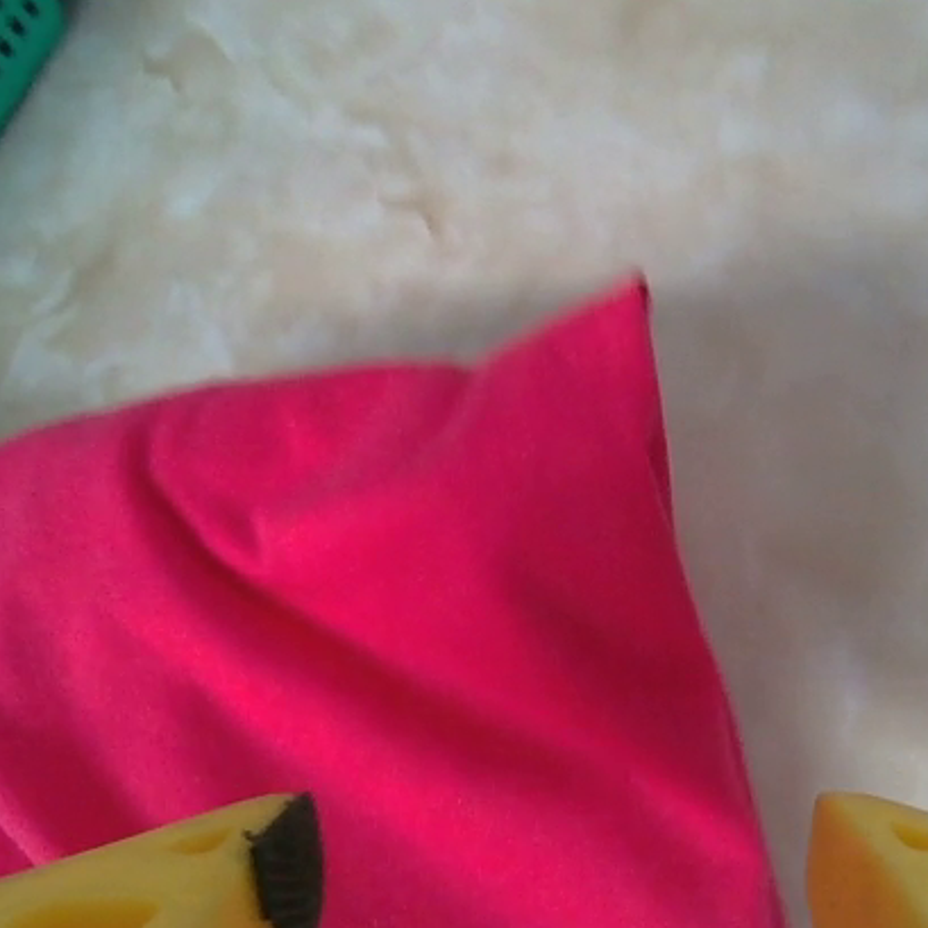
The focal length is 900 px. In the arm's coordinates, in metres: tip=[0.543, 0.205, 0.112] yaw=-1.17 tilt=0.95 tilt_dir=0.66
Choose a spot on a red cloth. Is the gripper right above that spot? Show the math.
Red cloth: at (575, 827)
Spot straight below the gripper: (696, 877)
Gap right in the image ≈ -0.019 m
Gap up in the image ≈ 0.008 m
Image right, in the arm's axes = (cos(yaw), sin(yaw)) = (cos(-1.17), sin(-1.17)) = (0.390, -0.921)
Image up, in the arm's axes = (-sin(yaw), cos(yaw)) = (0.921, 0.390)
Move = gap right × image right + gap up × image up = -0.019 × (0.390, -0.921) + 0.008 × (0.921, 0.390) = (0.000, 0.021) m
New position = tip + move = (0.543, 0.205) + (0.000, 0.021) = (0.543, 0.226) m
Distance to move = √(0.000² + 0.021²) = 0.021 m
Lined up (within 0.02 m)? 0.021 ≥ 0.02, so no
